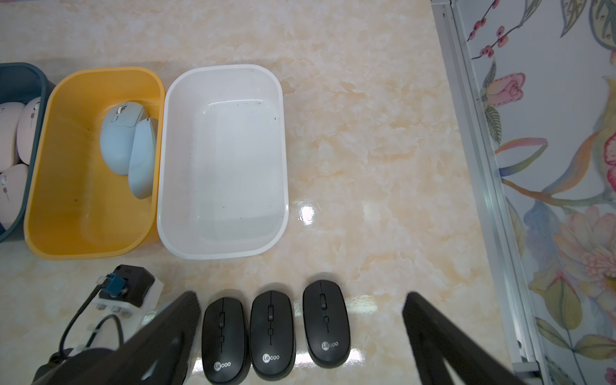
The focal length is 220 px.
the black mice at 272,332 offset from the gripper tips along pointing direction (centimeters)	10.3
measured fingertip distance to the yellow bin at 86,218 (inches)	15.7
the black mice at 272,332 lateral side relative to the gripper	left
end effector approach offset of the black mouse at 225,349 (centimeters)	9.0
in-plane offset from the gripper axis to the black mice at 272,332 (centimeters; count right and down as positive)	(-3.7, 18.8)
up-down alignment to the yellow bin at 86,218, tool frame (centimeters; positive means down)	10.1
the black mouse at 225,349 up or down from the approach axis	down
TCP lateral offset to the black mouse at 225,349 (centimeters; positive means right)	-9.5
